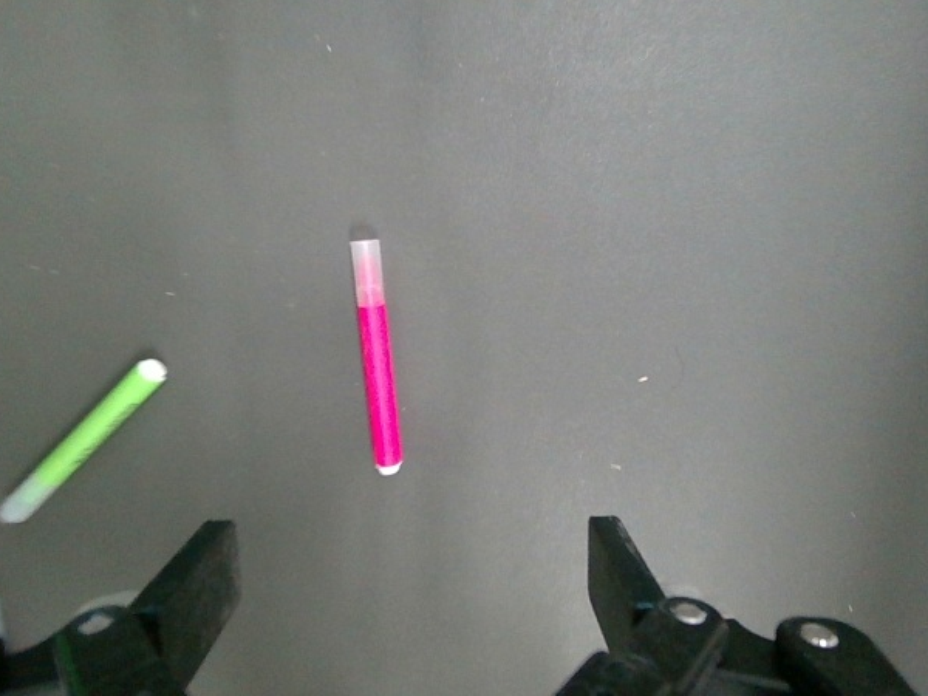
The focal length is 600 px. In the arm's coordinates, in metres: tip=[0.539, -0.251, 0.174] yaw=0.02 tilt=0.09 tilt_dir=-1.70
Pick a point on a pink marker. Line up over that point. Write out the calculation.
Pink marker: pixel (367, 269)
Going straight down, the gripper lands at: (439, 386)
Gap right in the image ~ -0.038 m
Gap up in the image ~ 0.068 m
Image right, in the arm's axes = (cos(yaw), sin(yaw)) = (cos(0.02), sin(0.02)) = (1.000, 0.020)
Image up, in the arm's axes = (-sin(yaw), cos(yaw)) = (-0.020, 1.000)
Move = gap right * image right + gap up * image up = -0.038 * (1.000, 0.020) + 0.068 * (-0.020, 1.000) = (-0.039, 0.067) m
Goal = tip + move = (0.539, -0.251) + (-0.039, 0.067) = (0.500, -0.184) m
Length of the move = sqrt((-0.039)**2 + 0.067**2) = 0.078 m
Lined up to begin with (within 0.02 m)? 0.078 >= 0.02, so no
